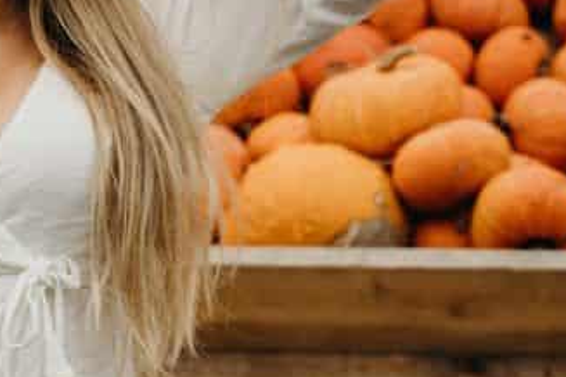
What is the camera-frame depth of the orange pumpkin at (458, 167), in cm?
266.2
